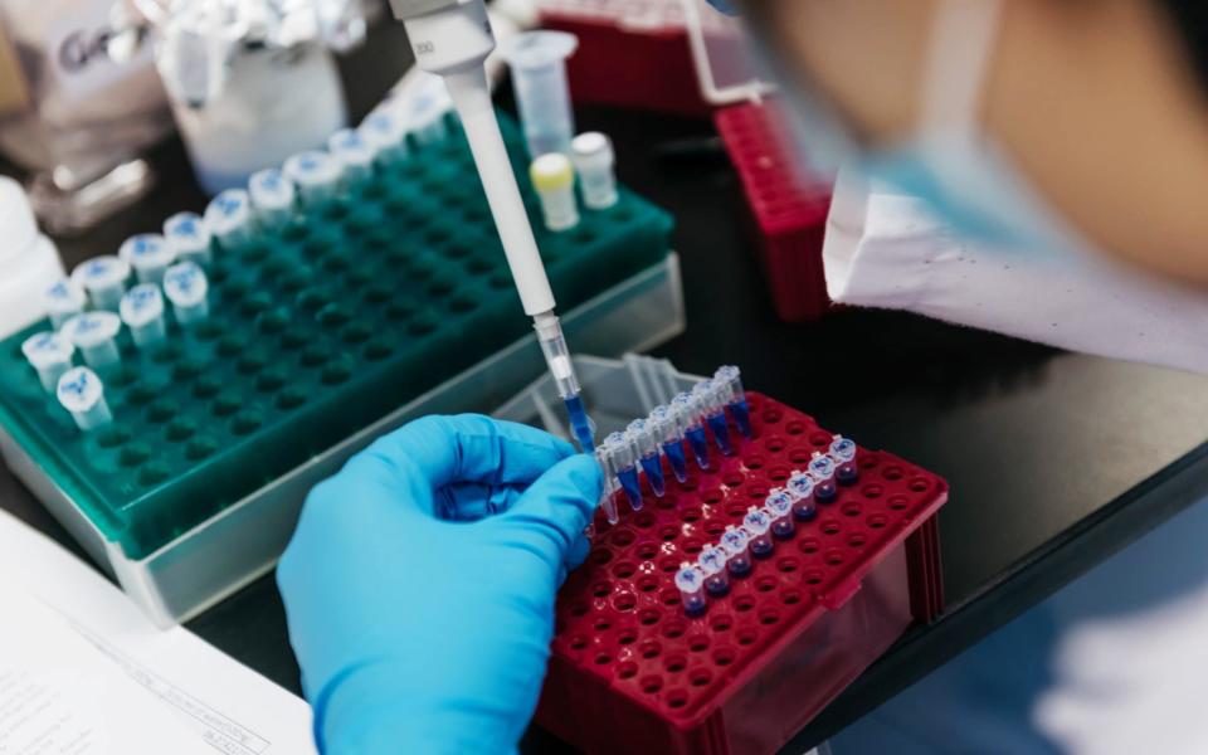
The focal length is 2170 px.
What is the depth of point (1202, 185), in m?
0.384
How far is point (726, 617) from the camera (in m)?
0.483
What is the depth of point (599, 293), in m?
0.607
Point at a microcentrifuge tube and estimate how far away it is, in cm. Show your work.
Location: (542, 87)
Endpoints: (535, 32), (550, 151)
Apparent size = sqrt((550 - 535)^2 + (151 - 32)^2) = 120 px
Real size ≈ 3.6 cm
Distance = focal length * real size / apparent size = 2170 * 3.6 / 120 = 65.1 cm
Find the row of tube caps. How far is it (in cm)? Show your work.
Location: (766, 525)
Endpoints: (681, 600), (856, 447)
Apparent size = sqrt((856 - 681)^2 + (600 - 447)^2) = 232 px
Real size ≈ 5.3 cm
Distance = focal length * real size / apparent size = 2170 * 5.3 / 232 = 49.6 cm
